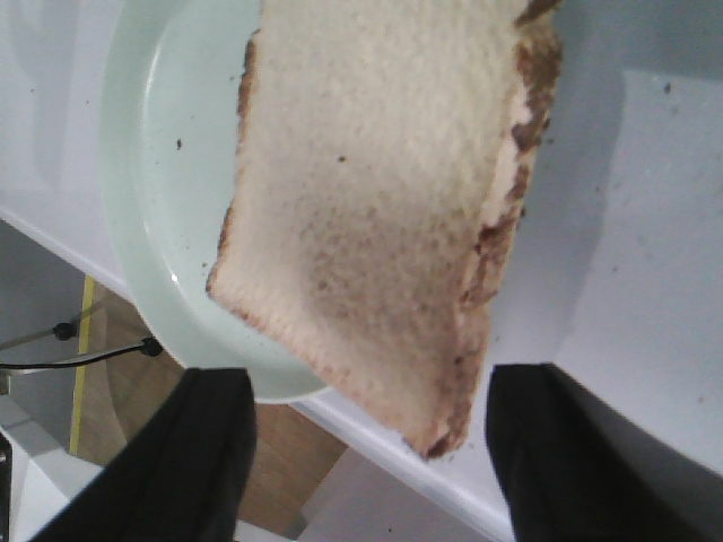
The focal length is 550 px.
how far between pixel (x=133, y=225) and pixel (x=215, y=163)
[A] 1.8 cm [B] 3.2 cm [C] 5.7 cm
C
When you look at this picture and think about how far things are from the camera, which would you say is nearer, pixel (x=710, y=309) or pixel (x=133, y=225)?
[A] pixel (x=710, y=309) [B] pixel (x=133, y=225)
A
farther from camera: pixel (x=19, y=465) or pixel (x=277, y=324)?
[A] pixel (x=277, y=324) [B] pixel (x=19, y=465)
B
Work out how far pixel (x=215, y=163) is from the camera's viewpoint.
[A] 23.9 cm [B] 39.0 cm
A
